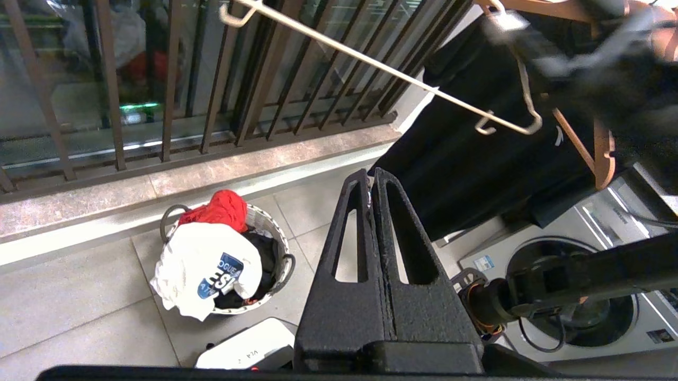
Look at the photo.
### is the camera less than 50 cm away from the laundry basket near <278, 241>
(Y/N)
N

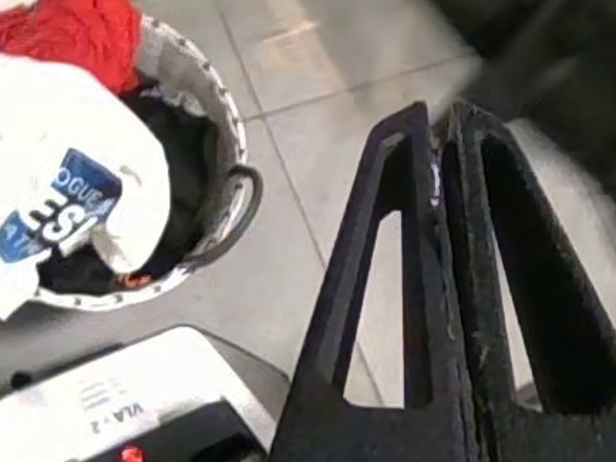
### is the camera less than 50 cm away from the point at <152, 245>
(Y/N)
N

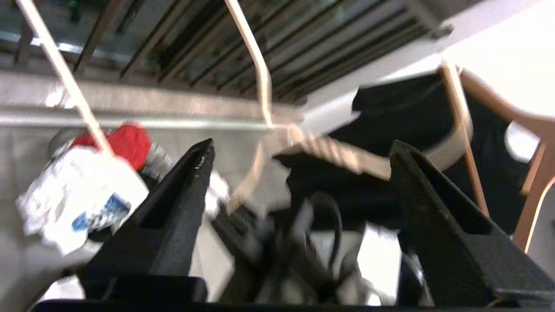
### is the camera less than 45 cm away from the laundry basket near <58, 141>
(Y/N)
N

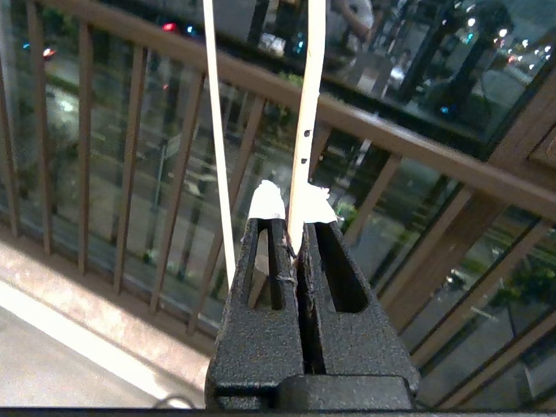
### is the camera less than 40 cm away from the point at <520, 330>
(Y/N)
N

